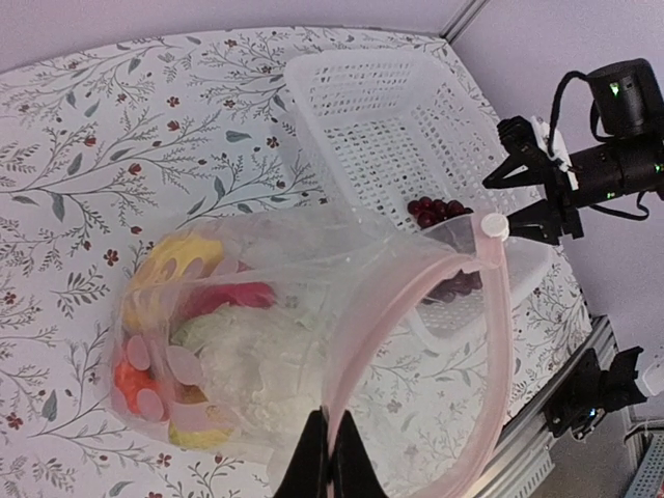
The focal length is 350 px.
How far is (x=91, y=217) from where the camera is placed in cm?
31.9

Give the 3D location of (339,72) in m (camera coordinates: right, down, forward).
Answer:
(0.013, -0.208, 0.392)

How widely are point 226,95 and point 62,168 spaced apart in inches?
8.98

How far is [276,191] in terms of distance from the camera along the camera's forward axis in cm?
40.7

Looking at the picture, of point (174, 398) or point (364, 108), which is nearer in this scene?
point (174, 398)

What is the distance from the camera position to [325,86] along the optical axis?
40.0cm

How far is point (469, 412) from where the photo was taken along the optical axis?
39.0 centimetres

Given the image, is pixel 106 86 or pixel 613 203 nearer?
pixel 106 86

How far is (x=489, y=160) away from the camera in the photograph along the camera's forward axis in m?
0.447

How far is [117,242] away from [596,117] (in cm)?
50.2

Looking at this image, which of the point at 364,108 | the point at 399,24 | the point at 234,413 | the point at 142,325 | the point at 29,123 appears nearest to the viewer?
the point at 234,413

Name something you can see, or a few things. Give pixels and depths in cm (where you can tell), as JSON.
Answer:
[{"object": "white mesh basket", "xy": [375, 104]}, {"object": "white cauliflower", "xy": [260, 363]}, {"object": "orange pumpkin", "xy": [129, 378], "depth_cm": 24.8}, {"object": "red pepper", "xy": [226, 300]}, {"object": "zip-top bag", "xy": [312, 236]}, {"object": "floral cloth", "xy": [114, 134], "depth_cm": 35.5}]

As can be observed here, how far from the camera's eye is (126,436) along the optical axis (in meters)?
0.266

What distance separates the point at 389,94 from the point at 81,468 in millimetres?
591

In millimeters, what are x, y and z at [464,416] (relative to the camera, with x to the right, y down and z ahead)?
(172, 218, 391)

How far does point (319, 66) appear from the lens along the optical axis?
368 millimetres

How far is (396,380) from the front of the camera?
0.389 m

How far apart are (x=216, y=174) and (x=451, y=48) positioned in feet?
2.187
